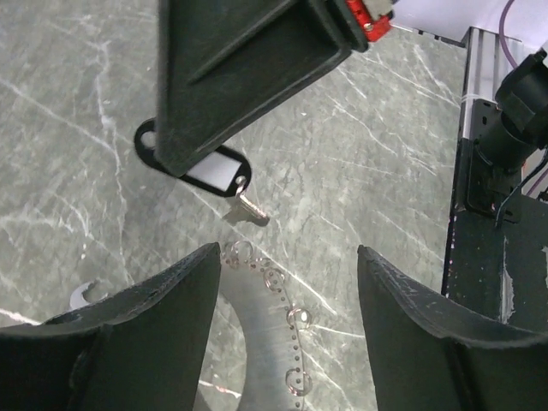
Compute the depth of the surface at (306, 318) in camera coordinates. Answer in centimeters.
~36.2 centimeters
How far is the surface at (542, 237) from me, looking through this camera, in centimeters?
~42.0 centimeters
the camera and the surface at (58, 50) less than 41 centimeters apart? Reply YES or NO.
NO
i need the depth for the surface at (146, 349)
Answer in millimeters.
~80 millimeters
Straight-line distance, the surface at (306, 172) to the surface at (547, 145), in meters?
~0.270 meters
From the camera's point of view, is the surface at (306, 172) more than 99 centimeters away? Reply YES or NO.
NO
